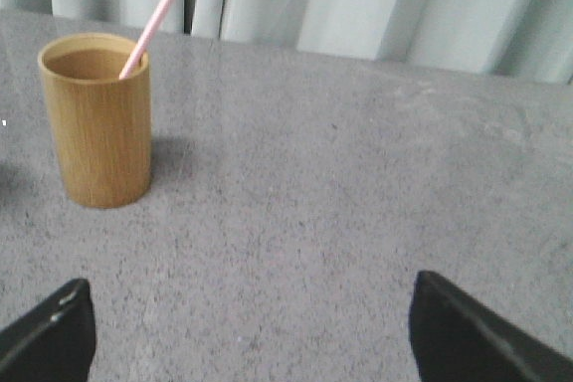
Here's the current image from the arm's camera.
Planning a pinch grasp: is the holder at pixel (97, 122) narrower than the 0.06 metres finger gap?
no
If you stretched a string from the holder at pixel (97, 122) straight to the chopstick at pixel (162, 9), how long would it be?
About 0.102 metres, straight-line.
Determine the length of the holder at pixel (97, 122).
I'd guess 0.147 metres.
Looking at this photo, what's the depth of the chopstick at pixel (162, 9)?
About 0.384 metres from the camera.
